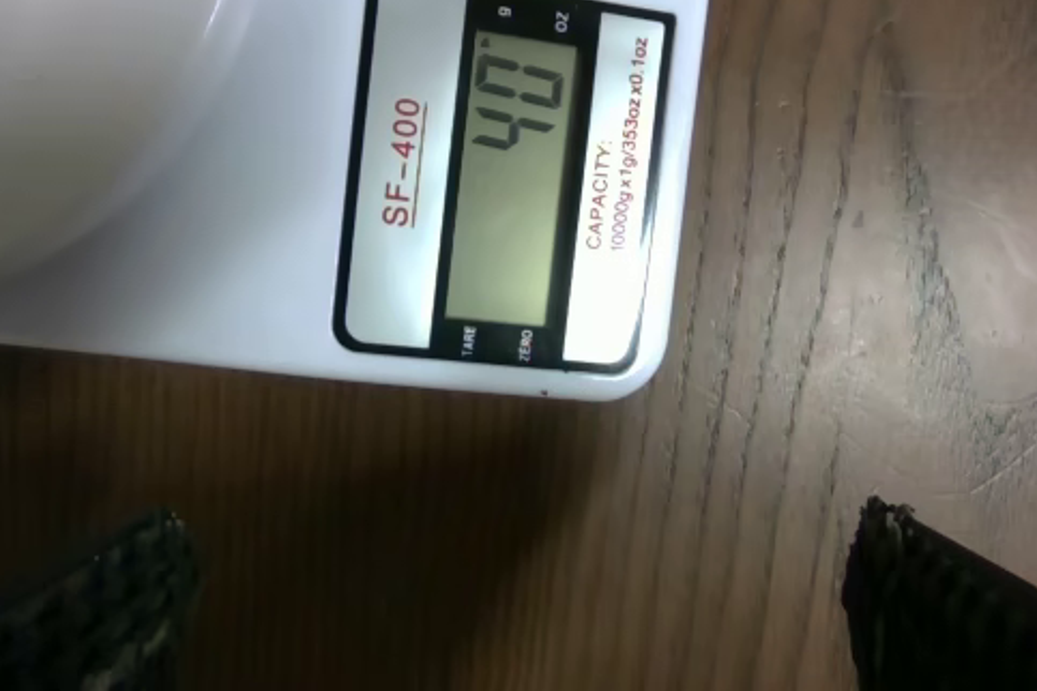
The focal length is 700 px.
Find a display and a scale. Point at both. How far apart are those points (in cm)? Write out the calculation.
Display: at (516, 136), depth ≈ 12.7 cm
Scale: at (363, 198), depth ≈ 12.3 cm
Difference in the image plane ≈ 2.9 cm
Depth difference = 12.7 - 12.3 = 0.4 cm
Straight-line distance = sqrt(difference in the image plane^2 + depth difference^2) = sqrt(2.9^2 + 0.4^2) = 2.9 cm
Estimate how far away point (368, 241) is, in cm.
12.4
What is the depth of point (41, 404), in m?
0.143
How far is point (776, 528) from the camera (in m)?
0.153
